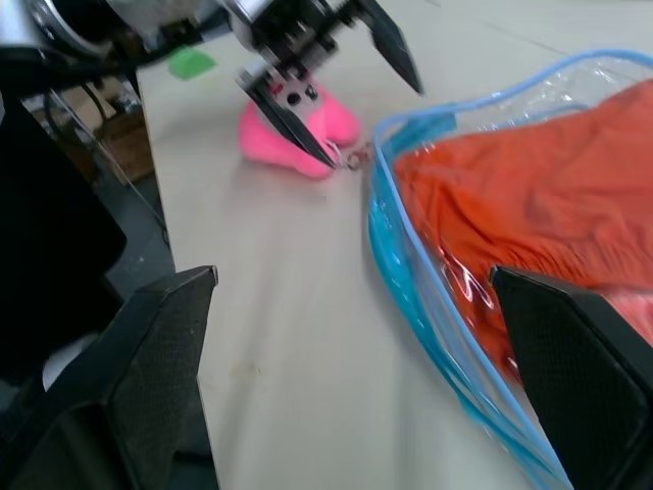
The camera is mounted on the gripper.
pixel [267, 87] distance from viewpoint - 271 millimeters
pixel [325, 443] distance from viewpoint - 182 millimeters
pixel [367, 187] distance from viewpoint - 285 millimeters
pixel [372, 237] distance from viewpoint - 242 millimeters
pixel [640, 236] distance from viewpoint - 189 millimeters
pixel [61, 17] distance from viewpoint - 270 millimeters
